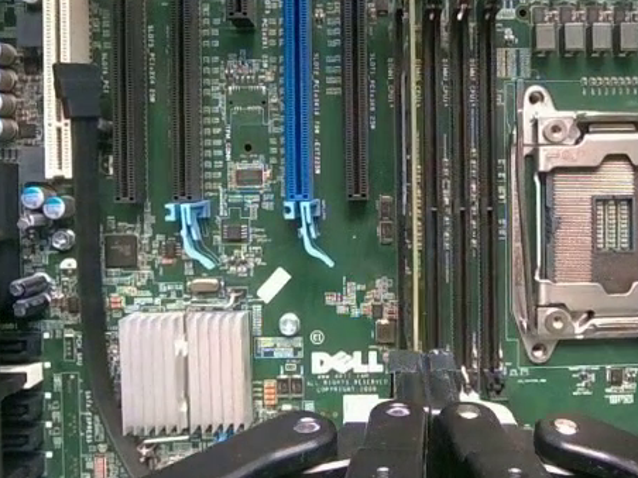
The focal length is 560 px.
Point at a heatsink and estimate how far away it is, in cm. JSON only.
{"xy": [185, 361], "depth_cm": 19.8}
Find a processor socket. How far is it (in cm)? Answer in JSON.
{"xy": [611, 188], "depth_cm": 20.6}
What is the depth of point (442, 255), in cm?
20.4
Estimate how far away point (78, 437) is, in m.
0.204
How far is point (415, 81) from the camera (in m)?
0.201
